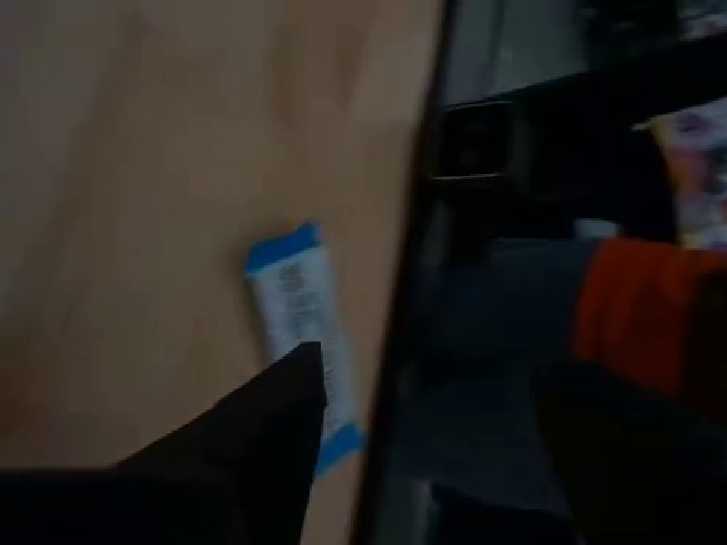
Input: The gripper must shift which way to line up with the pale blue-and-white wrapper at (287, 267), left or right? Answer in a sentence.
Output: Aligning the TCP with the pale blue-and-white wrapper at (287, 267) requires a shift to the left.
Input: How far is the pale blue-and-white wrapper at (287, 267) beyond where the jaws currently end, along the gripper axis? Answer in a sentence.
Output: Along the tool axis, the pale blue-and-white wrapper at (287, 267) sits beyond the tool tip by 3.4 inches.
